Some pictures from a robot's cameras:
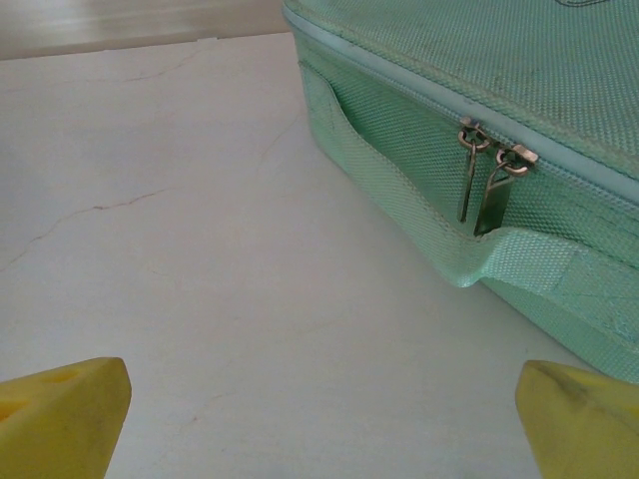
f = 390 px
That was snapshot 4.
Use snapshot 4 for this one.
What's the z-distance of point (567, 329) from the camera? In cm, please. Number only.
15.0

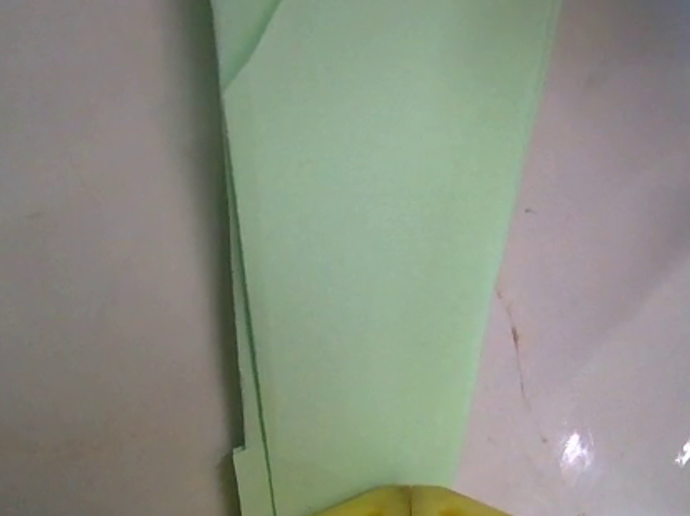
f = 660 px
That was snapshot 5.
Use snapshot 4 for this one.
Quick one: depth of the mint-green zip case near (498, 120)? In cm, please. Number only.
12.0

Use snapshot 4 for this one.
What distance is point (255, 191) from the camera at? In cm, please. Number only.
24.5

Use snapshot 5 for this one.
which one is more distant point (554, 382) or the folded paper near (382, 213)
point (554, 382)

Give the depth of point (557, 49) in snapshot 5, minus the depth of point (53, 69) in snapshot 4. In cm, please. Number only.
-30.8

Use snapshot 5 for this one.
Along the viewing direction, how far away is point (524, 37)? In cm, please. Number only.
9.7

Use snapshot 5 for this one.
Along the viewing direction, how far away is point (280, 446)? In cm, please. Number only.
8.0

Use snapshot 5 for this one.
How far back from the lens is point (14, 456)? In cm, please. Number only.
6.2

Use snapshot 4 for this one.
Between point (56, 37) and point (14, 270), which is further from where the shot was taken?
point (56, 37)

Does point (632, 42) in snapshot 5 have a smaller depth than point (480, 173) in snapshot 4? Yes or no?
Yes

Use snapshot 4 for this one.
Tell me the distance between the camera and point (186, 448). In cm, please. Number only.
15.7

